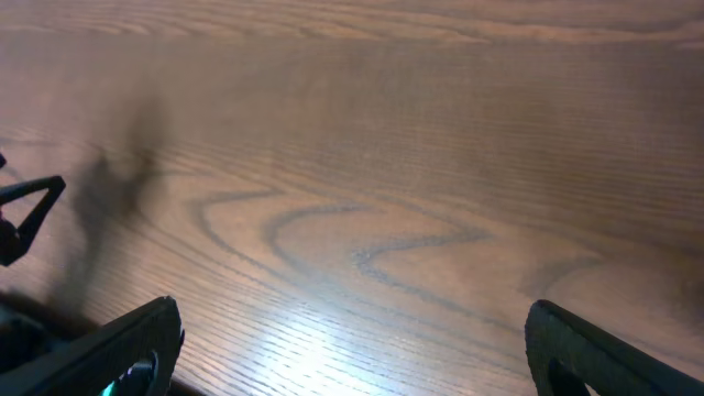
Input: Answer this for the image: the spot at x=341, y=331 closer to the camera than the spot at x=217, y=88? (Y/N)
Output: Y
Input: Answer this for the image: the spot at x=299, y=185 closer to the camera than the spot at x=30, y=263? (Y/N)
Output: Y
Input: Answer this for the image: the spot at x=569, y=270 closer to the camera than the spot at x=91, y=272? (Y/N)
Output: Y
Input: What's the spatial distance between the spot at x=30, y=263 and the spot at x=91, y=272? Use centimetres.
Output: 10.9cm
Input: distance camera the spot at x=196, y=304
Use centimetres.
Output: 35.2cm
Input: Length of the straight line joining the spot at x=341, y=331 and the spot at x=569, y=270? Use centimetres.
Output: 18.3cm
